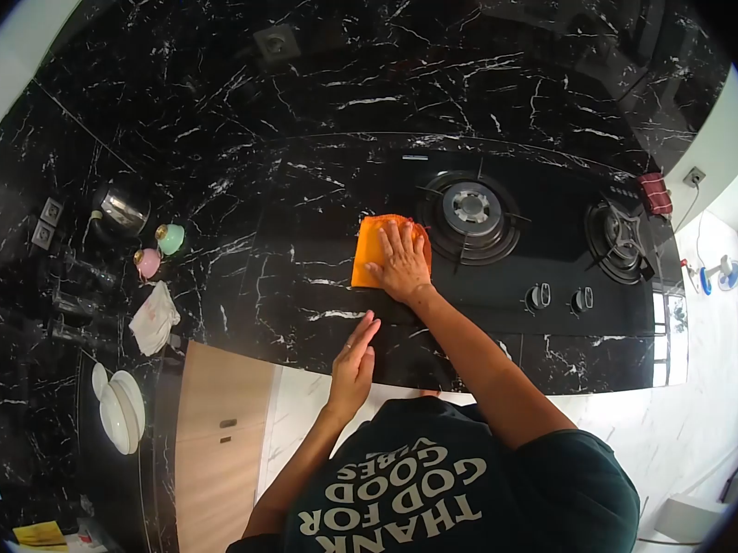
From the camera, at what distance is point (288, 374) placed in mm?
1340

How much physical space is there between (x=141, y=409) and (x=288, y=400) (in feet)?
2.988

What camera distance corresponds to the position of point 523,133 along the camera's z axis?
0.576 meters

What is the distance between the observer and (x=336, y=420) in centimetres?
36.4

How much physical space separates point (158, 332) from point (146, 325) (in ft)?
0.216

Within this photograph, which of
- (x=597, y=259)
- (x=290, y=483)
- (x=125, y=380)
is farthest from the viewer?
(x=125, y=380)

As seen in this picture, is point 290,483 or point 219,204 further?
point 219,204

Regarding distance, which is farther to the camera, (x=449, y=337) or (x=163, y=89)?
(x=163, y=89)

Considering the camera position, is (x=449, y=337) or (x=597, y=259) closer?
(x=449, y=337)

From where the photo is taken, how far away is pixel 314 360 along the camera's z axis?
0.525m

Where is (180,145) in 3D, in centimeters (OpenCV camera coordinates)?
(-68.5, -48.8, 79.0)

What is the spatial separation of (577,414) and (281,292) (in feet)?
5.156

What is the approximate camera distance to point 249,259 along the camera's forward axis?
61.7cm

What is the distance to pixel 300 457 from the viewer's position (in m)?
0.340

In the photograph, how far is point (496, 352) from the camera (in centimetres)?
34.9

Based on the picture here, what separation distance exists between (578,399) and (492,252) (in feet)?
3.992

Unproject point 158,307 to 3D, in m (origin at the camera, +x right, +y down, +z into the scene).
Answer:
(-0.557, 0.081, 0.600)

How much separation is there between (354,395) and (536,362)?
1.148ft

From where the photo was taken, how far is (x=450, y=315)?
420mm

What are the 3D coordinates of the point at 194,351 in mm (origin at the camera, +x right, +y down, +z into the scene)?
(-538, 232, 734)

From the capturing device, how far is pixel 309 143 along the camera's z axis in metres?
0.704

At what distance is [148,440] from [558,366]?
3.344 feet

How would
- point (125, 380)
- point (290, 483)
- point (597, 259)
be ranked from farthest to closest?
point (125, 380)
point (597, 259)
point (290, 483)
